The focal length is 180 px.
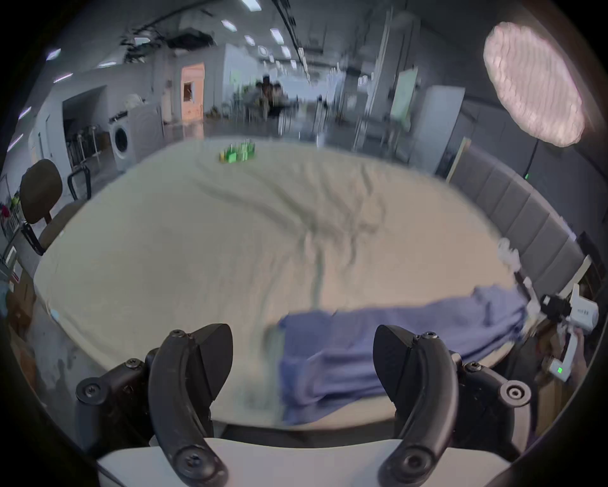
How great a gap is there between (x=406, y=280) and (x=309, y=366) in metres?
0.26

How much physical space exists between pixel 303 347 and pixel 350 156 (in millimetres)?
954

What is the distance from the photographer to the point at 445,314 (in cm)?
27.5

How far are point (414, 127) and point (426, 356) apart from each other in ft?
14.62

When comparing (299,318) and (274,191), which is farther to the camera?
(274,191)

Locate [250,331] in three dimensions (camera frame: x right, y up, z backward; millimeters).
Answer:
(-74, -121, -224)

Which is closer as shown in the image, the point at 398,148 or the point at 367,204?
the point at 367,204

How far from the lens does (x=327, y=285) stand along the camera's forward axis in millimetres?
297

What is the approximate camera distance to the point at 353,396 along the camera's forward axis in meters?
0.18

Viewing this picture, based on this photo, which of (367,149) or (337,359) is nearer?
(337,359)

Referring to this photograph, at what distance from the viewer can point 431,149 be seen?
93.05 inches

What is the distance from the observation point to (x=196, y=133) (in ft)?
10.74

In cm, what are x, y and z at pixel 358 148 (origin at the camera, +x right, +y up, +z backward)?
(109.9, 193.2, -319.9)

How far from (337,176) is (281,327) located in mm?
566

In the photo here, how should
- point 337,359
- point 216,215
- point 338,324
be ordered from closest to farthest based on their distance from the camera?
point 337,359, point 338,324, point 216,215

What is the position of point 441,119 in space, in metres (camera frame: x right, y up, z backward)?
(2.334, 2.124, -1.973)

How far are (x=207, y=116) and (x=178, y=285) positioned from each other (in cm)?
742.1

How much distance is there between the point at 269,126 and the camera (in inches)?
160.67

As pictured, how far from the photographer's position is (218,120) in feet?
14.78

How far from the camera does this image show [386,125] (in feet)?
8.39

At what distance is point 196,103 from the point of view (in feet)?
14.71

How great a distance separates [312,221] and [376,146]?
15.137ft

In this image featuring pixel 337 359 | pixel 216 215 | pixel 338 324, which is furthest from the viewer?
pixel 216 215
